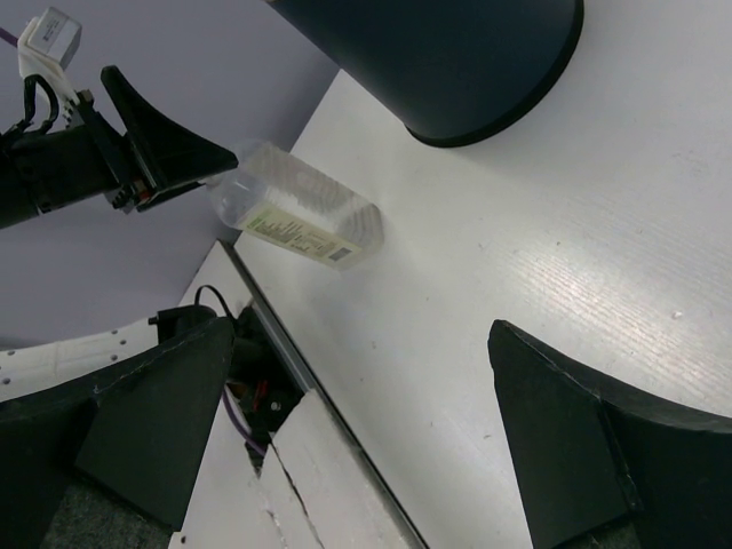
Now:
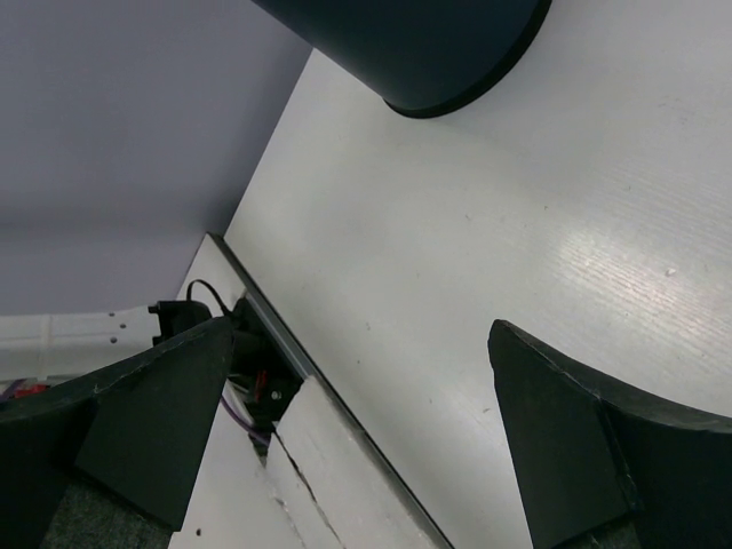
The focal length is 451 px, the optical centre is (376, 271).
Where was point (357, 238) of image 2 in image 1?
[369, 257]
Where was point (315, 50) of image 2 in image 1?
[342, 70]
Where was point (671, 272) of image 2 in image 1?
[678, 315]
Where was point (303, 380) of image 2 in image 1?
[304, 393]
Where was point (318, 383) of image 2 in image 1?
[319, 397]
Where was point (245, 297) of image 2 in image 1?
[251, 306]
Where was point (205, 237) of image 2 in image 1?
[215, 243]
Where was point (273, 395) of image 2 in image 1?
[273, 405]
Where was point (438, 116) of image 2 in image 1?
[462, 145]
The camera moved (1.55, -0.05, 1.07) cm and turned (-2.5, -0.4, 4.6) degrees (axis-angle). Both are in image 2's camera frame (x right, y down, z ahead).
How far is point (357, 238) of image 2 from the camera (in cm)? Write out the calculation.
Match in image 1: (369, 257)
Lens distortion: small
Corrected for the turn = (369, 257) rotated by (2.5, 0.4, -4.6) degrees = (370, 238)
Disparity in x = 370 - 357 = 13 px
Pixels from centre = 370 - 376 = -6 px
Depth = (focal length * move right - pixels from centre * move ahead) / disparity = (451 * 1.55 - (-6) * 1.07) / 13 = (699.05 - (-6.42)) / 13 = 705.47 / 13 = 54.3 cm
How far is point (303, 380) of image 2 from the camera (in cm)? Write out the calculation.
Match in image 1: (304, 393)
Lens distortion: small
Corrected for the turn = (304, 393) rotated by (2.5, 0.4, -4.6) degrees = (317, 377)
Disparity in x = 317 - 303 = 14 px
Pixels from centre = 317 - 376 = -59 px
Depth = (focal length * move right - pixels from centre * move ahead) / disparity = (451 * 1.55 - (-59) * 1.07) / 14 = (699.05 - (-63.13)) / 14 = 762.18 / 14 = 54.4 cm
